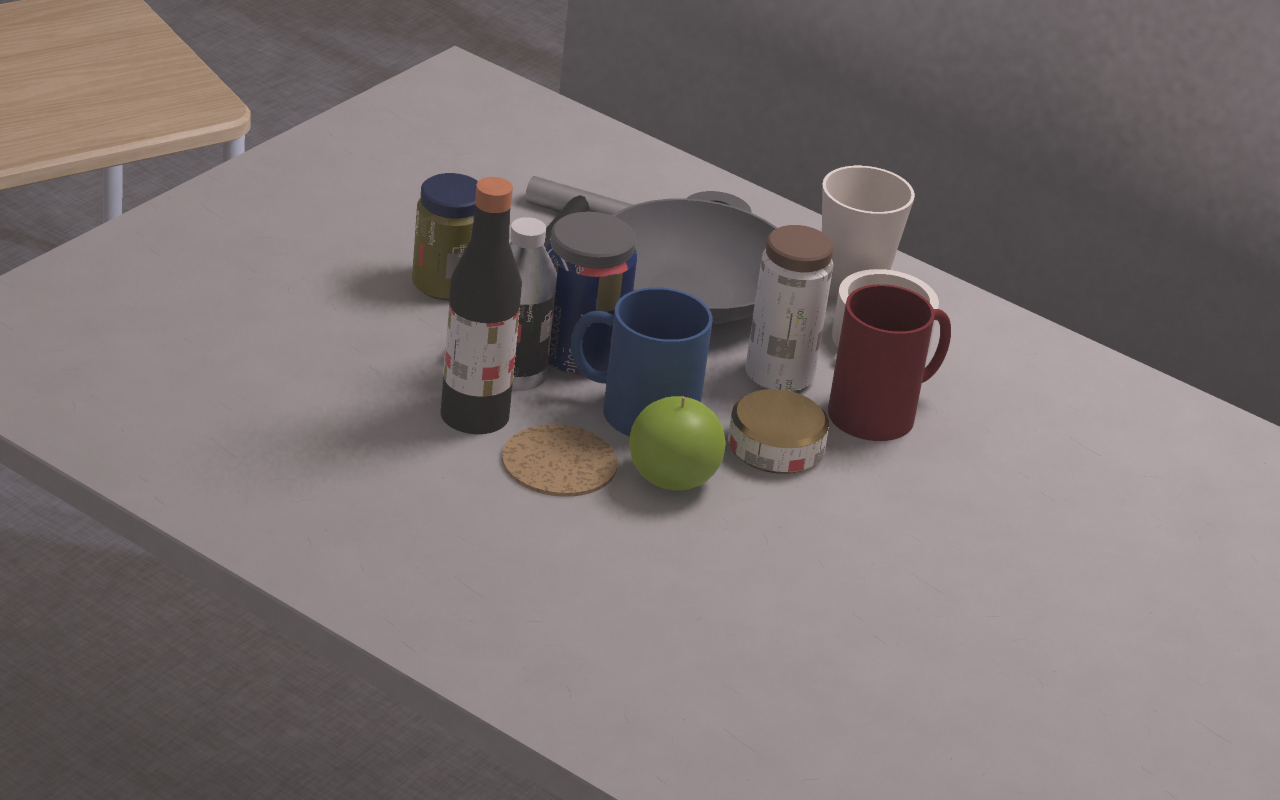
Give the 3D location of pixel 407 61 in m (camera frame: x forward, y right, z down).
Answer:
(4.967, -0.393, -0.572)

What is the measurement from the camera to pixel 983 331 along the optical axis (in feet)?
9.022

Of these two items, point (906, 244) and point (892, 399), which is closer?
point (892, 399)

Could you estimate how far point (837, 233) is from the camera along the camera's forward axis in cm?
272.6

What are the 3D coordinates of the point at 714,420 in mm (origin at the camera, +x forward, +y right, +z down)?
(2471, 63, 17)

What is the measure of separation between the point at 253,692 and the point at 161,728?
0.423ft

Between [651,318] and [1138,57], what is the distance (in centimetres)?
60.9

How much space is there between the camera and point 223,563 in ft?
7.715

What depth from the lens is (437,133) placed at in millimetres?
2947

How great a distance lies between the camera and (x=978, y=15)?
9.668 ft

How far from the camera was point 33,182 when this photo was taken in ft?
12.153

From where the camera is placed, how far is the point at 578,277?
8.391ft

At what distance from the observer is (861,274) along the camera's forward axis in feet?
8.921

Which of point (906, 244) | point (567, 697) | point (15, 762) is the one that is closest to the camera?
point (567, 697)

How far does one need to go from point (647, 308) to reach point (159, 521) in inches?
18.50

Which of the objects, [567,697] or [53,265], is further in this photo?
[53,265]

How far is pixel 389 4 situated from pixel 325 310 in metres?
2.543

